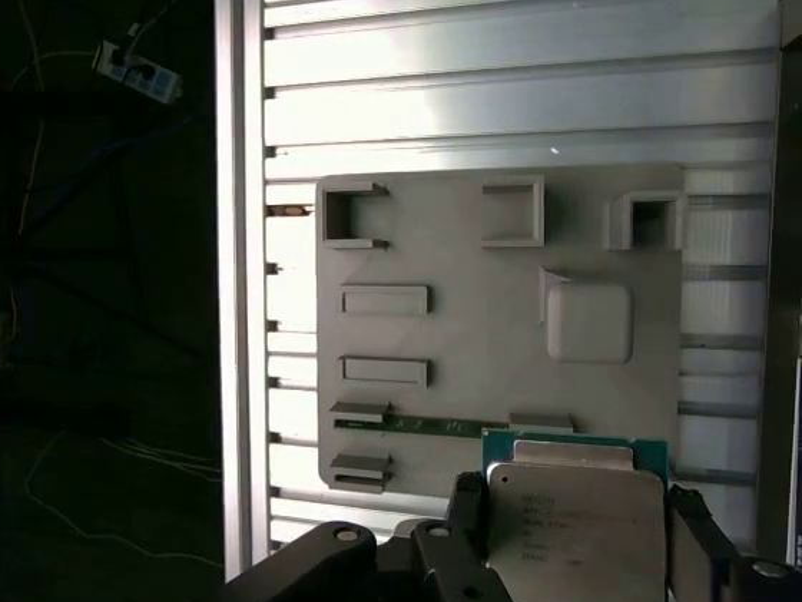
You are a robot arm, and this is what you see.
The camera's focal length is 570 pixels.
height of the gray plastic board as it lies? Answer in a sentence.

It stands 0.138 m high.

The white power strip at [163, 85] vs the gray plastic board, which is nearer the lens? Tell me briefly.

Looks like the gray plastic board.

